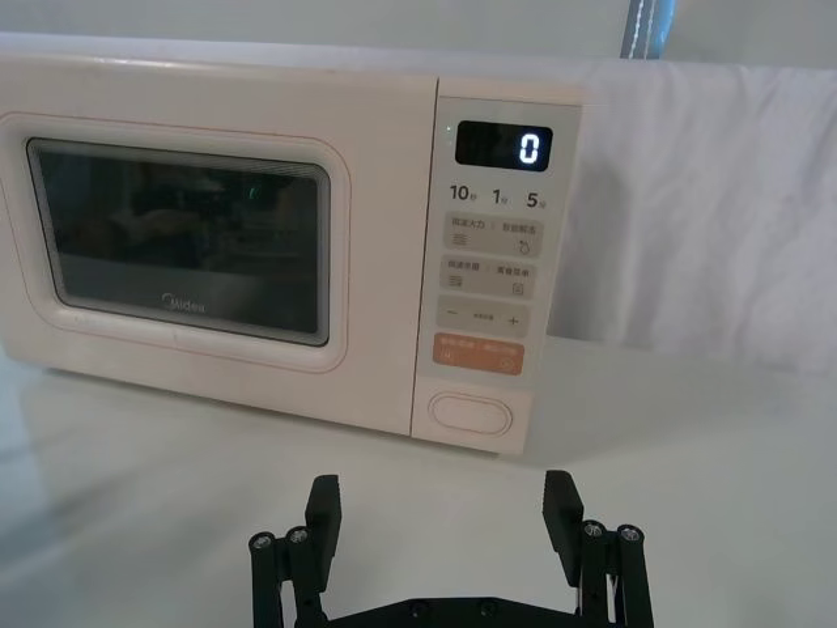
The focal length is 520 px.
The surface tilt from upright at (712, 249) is 2°.
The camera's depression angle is 24°.
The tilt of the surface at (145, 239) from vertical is 1°.
